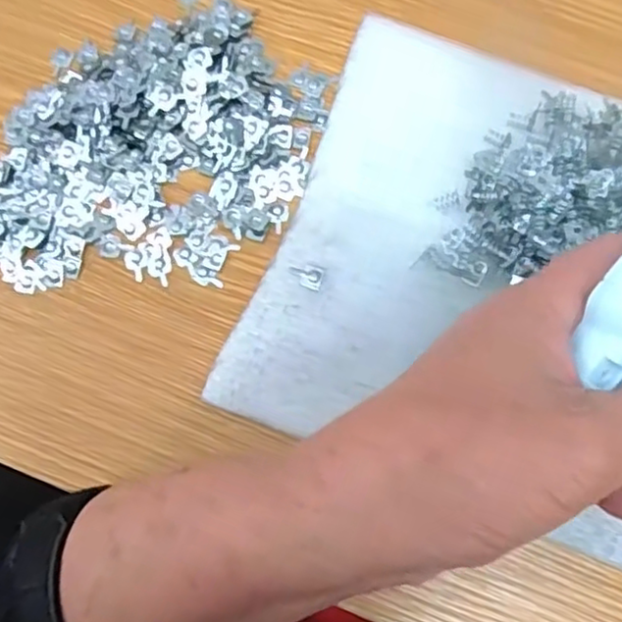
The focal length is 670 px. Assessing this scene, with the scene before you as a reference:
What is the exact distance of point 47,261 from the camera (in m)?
0.302

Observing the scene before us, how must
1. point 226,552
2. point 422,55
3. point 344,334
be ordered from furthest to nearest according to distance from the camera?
1. point 422,55
2. point 344,334
3. point 226,552

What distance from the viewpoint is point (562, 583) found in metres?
0.253

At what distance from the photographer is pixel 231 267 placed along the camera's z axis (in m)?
0.296

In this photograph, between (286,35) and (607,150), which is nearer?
(607,150)

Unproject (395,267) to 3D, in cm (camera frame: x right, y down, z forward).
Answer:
(3.5, -1.8, 28.0)

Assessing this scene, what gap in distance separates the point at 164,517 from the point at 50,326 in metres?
0.144

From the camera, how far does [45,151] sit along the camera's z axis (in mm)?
312

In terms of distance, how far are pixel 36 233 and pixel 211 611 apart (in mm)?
194

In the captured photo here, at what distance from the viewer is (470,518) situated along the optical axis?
0.163 meters

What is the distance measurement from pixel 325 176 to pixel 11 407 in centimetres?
16.6

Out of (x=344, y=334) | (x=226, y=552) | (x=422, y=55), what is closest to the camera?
(x=226, y=552)

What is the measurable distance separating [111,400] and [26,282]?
66 mm

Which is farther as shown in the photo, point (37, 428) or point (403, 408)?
point (37, 428)

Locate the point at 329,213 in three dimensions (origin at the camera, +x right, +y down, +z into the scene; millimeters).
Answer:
(8, -41, 288)

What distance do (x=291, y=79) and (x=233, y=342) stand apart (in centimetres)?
12.6

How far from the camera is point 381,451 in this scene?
170 mm

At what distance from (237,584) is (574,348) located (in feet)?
0.383

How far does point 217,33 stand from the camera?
0.320 m

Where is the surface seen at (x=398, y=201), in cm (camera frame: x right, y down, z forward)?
(3.7, -4.6, 28.6)

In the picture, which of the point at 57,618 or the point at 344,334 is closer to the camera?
the point at 57,618

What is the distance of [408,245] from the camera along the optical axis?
0.282 m

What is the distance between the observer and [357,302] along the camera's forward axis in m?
0.279
